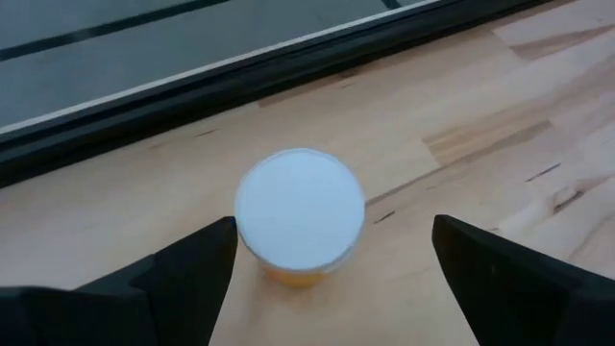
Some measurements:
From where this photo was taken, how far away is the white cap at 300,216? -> 10.6 cm
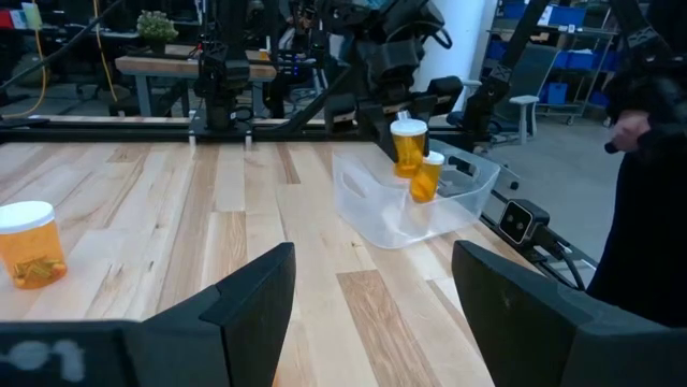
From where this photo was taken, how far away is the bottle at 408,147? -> 43.7 cm
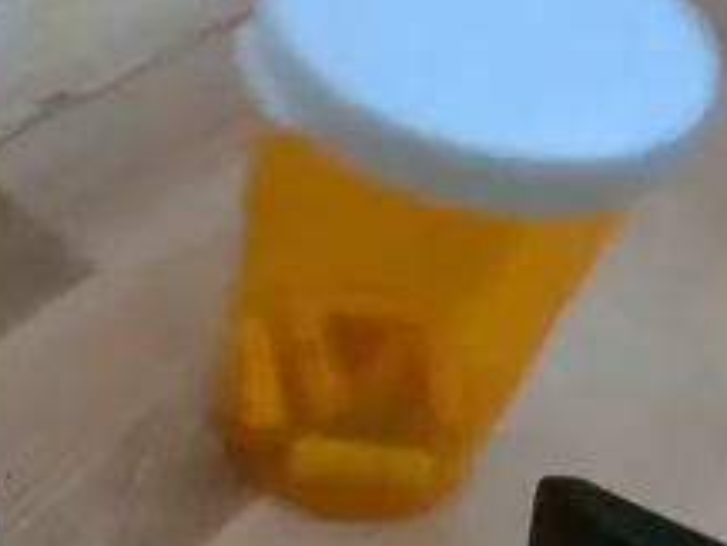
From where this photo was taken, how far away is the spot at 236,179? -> 18.9 cm
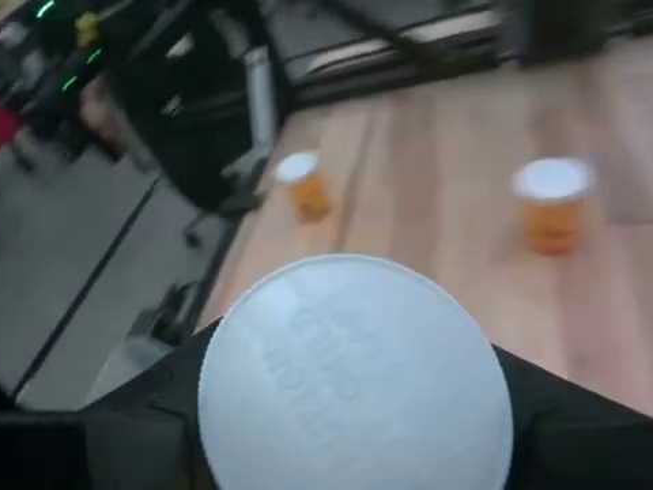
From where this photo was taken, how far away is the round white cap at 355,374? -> 6.6 cm
